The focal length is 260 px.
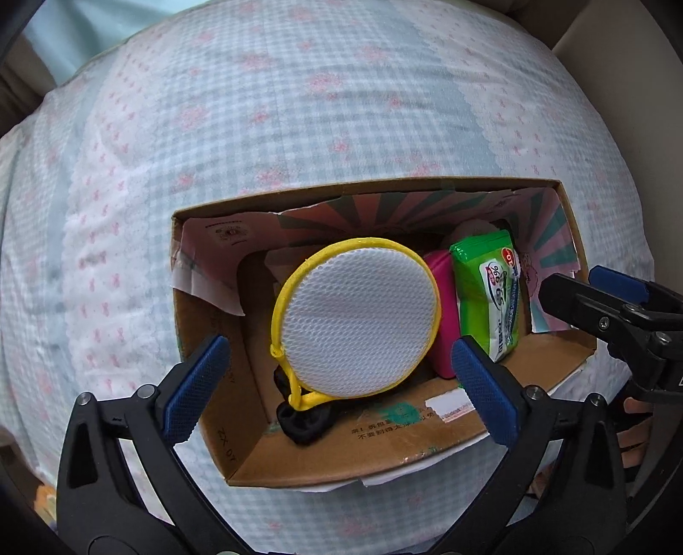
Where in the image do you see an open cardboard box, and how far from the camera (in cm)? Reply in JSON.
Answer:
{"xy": [376, 453], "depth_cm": 13.3}

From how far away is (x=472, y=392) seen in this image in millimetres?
89

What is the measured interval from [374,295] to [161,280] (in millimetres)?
215

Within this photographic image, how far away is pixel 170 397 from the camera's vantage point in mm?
66

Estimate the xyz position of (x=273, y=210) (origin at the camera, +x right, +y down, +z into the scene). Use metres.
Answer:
(-0.042, -0.032, 0.157)

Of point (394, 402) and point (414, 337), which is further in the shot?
point (394, 402)

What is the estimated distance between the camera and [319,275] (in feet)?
0.474

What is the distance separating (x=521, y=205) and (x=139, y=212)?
1.361 ft

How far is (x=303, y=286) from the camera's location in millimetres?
143

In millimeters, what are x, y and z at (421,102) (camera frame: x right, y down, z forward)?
(104, -208, 290)

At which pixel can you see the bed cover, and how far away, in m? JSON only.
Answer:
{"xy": [299, 107], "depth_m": 0.270}

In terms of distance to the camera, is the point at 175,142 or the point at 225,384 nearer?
the point at 225,384

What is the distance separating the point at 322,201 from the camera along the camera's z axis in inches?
6.28

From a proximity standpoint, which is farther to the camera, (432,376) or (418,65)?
(418,65)

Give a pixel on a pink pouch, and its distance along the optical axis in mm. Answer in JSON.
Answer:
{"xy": [447, 316], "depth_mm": 181}

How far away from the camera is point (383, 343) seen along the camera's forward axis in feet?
0.533

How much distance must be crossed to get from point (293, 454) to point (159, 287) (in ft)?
0.667

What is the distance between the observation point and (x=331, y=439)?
15.7cm

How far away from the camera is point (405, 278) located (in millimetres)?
158

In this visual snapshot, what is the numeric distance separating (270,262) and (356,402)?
0.144m

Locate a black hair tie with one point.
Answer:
[303,421]
